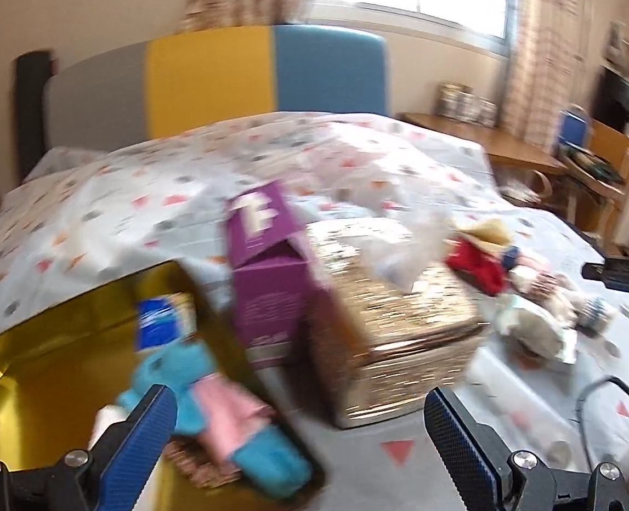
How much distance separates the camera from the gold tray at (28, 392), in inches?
The gold tray at (28, 392) is at a depth of 9.2 in.
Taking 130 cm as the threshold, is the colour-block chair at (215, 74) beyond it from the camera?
no
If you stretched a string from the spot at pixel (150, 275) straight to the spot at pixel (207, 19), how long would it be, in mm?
A straight line from the spot at pixel (150, 275) to the spot at pixel (207, 19) would be 1069 mm long.
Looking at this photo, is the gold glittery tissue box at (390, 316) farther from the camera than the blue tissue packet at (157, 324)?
no
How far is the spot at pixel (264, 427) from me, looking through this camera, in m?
The spot at pixel (264, 427) sits 0.202 m from the camera.
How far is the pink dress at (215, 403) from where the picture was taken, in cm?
From the viewpoint of this photo, the pink dress at (215, 403) is 20.2 cm away.
